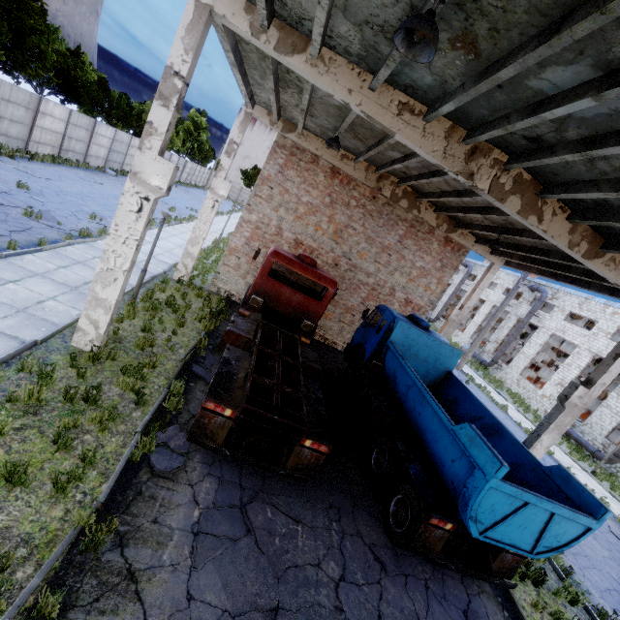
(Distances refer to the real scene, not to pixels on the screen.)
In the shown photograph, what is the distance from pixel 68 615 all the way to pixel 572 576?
12.5 m

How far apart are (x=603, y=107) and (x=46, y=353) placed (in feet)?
35.6

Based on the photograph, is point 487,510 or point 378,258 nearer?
point 487,510

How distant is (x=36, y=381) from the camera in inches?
237

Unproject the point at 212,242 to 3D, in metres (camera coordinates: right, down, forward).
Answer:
(-7.17, -4.96, 22.83)

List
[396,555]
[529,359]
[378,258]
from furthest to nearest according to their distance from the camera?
[529,359] → [378,258] → [396,555]

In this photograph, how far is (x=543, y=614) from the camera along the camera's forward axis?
7.29 m

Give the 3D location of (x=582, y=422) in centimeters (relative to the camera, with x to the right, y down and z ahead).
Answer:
(2176, 900, 2473)

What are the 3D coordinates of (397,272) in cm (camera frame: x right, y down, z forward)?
(438, -186, 1548)

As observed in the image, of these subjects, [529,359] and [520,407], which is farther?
[529,359]

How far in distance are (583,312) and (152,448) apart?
36132mm

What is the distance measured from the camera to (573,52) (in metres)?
3.66

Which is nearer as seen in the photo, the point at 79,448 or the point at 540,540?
the point at 79,448

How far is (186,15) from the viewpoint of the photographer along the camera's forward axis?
18.3 feet

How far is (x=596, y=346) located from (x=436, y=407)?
28.5 meters

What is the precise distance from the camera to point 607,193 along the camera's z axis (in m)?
5.52

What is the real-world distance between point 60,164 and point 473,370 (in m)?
38.9

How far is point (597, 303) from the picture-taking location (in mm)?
27719

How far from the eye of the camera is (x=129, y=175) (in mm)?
6344

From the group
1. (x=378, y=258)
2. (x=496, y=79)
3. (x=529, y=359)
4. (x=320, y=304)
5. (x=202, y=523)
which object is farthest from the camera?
(x=529, y=359)

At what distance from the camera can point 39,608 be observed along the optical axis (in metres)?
3.45

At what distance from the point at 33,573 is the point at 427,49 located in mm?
7908

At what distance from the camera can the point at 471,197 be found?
957cm
